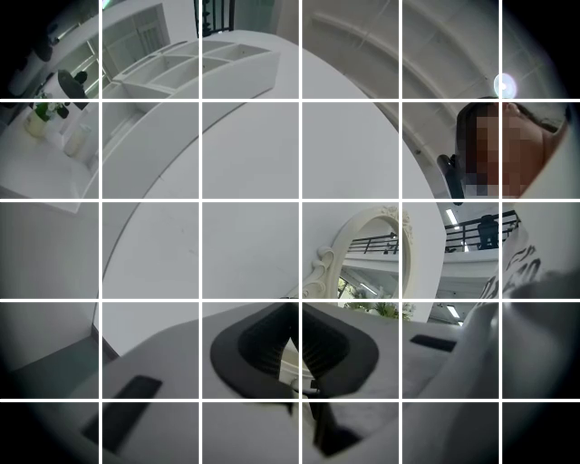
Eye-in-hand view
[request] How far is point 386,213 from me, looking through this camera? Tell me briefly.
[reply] About 0.596 meters.
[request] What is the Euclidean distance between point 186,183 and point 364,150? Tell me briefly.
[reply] About 0.956 meters.
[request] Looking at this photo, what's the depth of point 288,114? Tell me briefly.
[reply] I'd estimate 0.624 meters.
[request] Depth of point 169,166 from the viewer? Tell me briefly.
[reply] I'd say 0.461 meters.
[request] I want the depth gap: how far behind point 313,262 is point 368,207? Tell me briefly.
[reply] 0.105 meters.
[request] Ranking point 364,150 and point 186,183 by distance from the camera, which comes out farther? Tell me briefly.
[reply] Point 364,150 is farther.
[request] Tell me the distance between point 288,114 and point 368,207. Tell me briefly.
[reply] It's about 0.667 meters.
